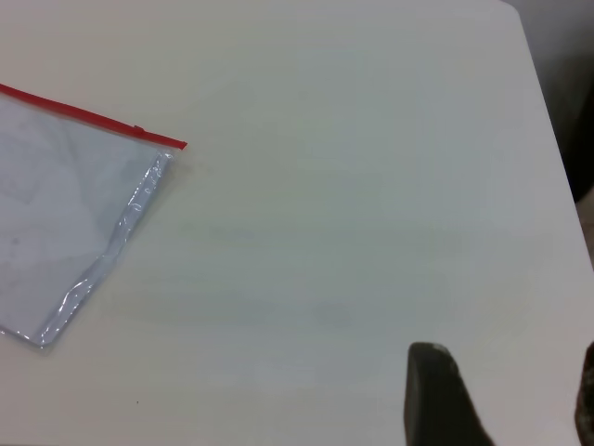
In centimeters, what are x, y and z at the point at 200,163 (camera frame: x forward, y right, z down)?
(59.5, -9.7, -6.8)

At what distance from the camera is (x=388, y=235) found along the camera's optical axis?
0.555m

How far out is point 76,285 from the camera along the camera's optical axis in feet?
1.697

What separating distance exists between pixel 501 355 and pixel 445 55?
37.6 cm

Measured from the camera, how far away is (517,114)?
2.104 feet

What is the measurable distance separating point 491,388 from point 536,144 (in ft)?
0.930

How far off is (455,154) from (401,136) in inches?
2.39

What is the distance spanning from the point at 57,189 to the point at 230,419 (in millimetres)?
291

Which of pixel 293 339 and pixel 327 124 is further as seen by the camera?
pixel 327 124

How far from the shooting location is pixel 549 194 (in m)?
0.583

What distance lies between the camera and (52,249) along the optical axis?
0.536 meters

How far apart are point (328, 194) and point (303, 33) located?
24.6cm

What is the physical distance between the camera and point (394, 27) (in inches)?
28.20

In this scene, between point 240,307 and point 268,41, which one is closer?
point 240,307

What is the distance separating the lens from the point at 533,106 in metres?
0.648

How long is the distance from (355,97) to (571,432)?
400 millimetres

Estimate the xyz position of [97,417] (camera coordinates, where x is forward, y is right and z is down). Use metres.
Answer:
(0.459, -0.156, 0.153)

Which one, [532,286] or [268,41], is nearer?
[532,286]

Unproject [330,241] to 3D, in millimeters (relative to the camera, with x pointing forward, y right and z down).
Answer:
(550, 38, 13)

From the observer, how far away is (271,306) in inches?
20.19

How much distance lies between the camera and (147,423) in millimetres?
458
